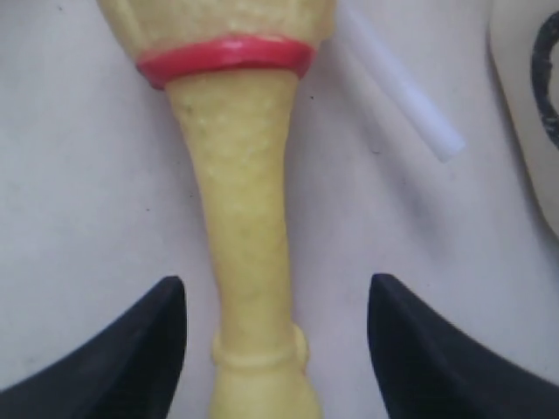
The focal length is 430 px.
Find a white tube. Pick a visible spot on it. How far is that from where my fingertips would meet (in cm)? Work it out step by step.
Where the fingertips would meet: pixel (276, 305), depth ≈ 12.0 cm
White tube: pixel (355, 32), depth ≈ 19.3 cm
Ahead = object depth - fingertip depth = 19.3 - 12.0 = 7.3 cm
Right of the fingertips ≈ 3.5 cm
Down from the fingertips ≈ -10.3 cm
Distance = sqrt(ahead^2 + right^2 + down^2) = sqrt(7.3^2 + 3.5^2 + (-10.3)^2) = 13.1 cm
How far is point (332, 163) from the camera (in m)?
0.185
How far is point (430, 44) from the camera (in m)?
0.200
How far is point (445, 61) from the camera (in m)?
0.201
